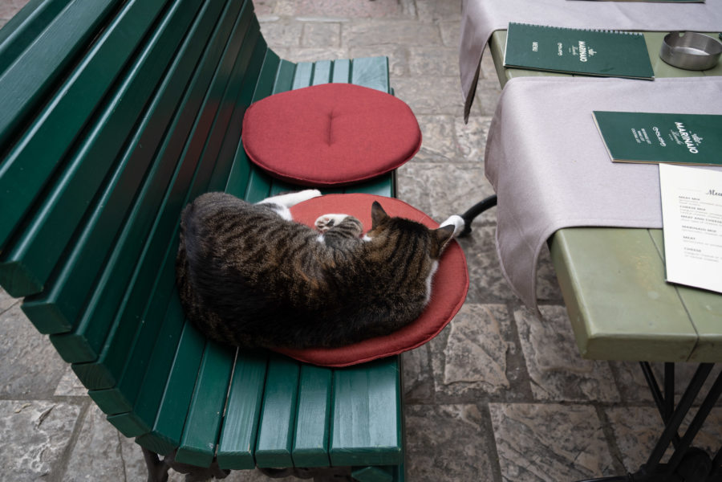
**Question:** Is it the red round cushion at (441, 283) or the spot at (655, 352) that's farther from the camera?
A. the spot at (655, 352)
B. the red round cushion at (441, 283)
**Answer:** B. the red round cushion at (441, 283)

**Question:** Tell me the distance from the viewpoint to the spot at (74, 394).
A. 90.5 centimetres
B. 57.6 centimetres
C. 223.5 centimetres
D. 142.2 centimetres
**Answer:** D. 142.2 centimetres

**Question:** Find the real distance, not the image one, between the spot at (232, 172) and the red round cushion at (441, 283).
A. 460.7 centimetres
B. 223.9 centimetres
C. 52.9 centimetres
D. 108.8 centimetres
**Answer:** C. 52.9 centimetres

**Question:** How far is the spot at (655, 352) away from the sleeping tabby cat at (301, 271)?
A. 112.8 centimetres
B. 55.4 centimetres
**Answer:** B. 55.4 centimetres

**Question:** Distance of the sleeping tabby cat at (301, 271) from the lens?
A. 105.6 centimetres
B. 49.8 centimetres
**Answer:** A. 105.6 centimetres

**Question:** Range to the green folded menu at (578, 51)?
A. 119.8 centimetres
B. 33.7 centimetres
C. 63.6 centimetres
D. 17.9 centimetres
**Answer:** A. 119.8 centimetres

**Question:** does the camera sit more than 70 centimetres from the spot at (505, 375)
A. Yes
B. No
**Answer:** A. Yes

